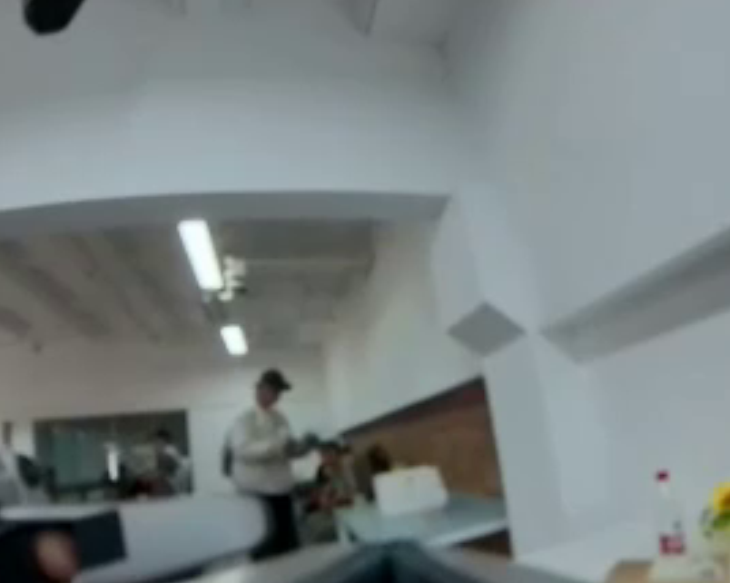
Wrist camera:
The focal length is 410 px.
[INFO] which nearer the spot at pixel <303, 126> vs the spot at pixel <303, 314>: the spot at pixel <303, 126>
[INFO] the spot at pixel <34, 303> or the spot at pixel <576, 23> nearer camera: the spot at pixel <576, 23>
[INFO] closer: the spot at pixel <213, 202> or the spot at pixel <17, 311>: the spot at pixel <213, 202>
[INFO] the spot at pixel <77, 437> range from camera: 5.70 m
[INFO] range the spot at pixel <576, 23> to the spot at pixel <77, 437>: 7.74 m
